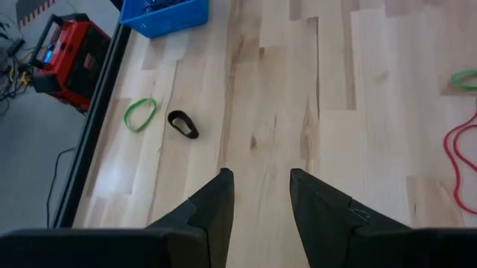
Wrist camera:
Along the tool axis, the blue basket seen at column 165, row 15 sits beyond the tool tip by 34.2 cm.
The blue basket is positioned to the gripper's left.
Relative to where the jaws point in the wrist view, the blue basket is 10.8 cm up.
